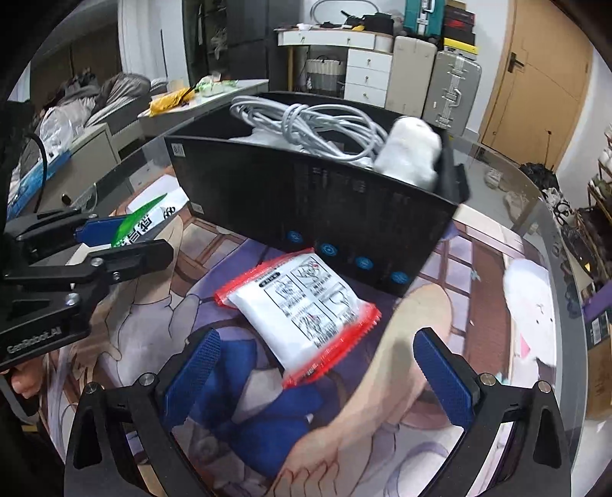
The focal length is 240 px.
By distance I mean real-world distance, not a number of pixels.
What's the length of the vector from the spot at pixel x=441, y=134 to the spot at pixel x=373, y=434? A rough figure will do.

approximately 8 inches

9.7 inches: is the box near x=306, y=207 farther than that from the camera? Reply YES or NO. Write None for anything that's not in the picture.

NO

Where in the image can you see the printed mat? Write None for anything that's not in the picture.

x=440, y=317

